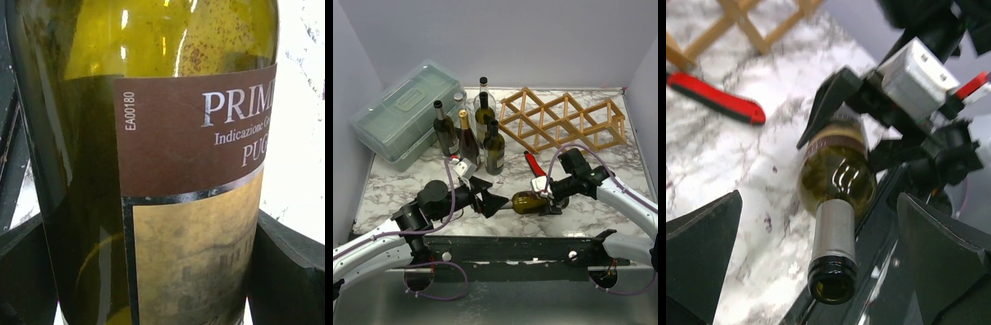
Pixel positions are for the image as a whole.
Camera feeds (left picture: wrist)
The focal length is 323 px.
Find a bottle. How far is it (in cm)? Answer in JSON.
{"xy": [166, 131], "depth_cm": 6.6}
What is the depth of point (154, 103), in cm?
6.3
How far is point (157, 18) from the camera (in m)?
0.062
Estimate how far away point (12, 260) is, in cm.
8.8
